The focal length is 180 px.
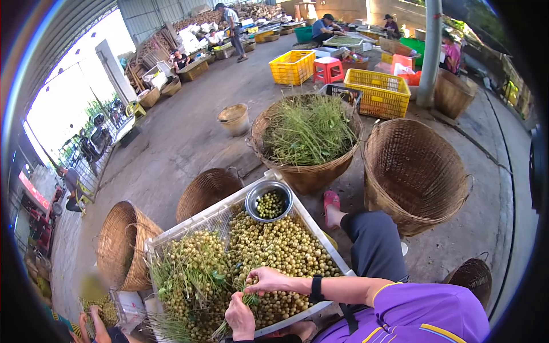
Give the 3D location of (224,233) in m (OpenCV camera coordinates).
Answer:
(-0.218, 0.273, 0.699)

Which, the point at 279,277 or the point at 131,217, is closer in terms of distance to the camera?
the point at 279,277

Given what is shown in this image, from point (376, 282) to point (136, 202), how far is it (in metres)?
2.156

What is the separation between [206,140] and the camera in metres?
1.696

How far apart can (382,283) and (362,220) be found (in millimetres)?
284

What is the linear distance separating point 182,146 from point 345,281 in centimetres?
200.0

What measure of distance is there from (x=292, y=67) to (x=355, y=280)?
2.013m

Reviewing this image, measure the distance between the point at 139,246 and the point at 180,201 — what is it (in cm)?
47.7

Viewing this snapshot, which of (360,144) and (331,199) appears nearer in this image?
(360,144)

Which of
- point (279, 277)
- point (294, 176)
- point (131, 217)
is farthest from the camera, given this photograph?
point (131, 217)

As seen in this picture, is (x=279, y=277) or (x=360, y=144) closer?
(x=279, y=277)

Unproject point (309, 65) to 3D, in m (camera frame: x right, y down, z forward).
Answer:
(0.437, -1.325, 1.930)

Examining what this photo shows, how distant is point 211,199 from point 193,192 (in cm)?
15.1

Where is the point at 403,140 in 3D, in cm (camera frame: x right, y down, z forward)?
(74.5, -16.8, 80.8)

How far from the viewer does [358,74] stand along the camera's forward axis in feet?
4.658

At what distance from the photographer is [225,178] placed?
1178 millimetres

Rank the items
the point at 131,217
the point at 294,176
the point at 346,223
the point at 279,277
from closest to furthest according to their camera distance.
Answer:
the point at 279,277 → the point at 346,223 → the point at 294,176 → the point at 131,217

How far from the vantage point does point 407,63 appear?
4.050 feet

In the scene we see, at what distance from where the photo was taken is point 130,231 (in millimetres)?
930

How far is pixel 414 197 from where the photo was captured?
831mm

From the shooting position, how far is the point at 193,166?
4.945ft

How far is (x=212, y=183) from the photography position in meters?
1.207

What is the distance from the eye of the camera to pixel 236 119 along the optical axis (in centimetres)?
144.3
